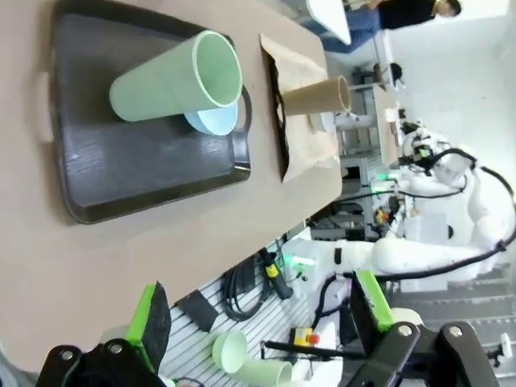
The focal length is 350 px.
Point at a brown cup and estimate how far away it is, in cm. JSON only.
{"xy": [326, 96], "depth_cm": 78.4}
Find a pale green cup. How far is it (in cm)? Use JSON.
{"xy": [195, 77], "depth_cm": 33.5}
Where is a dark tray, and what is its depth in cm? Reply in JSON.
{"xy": [121, 168], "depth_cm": 44.0}
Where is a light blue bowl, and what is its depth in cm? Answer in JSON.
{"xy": [218, 121], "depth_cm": 53.9}
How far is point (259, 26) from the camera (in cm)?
81.5
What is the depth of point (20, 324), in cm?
29.4
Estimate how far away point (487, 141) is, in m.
4.401
